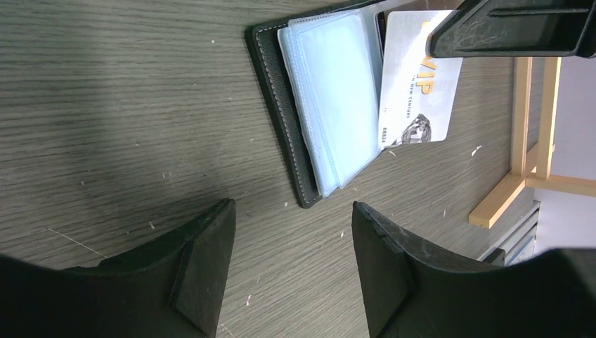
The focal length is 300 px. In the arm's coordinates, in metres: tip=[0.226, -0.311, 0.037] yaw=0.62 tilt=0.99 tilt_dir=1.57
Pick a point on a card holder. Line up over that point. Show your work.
Card holder: pixel (261, 34)
Spot straight below the gripper: (265, 199)
Offset right in the picture ≈ -0.005 m
Offset up in the picture ≈ 0.084 m
Picture right, in the arm's axes = (cos(yaw), sin(yaw)) = (cos(0.62), sin(0.62)) = (0.814, 0.581)
Picture up, in the arm's axes = (-sin(yaw), cos(yaw)) = (-0.581, 0.814)
Move = offset right · picture right + offset up · picture up = -0.005 · (0.814, 0.581) + 0.084 · (-0.581, 0.814) = (-0.053, 0.065) m
Goal = tip + move = (0.226, -0.311) + (-0.053, 0.065) = (0.173, -0.246) m
Length of the move = √((-0.053)² + 0.065²) = 0.084 m
Lined up to begin with (within 0.02 m)? 0.084 ≥ 0.02, so no
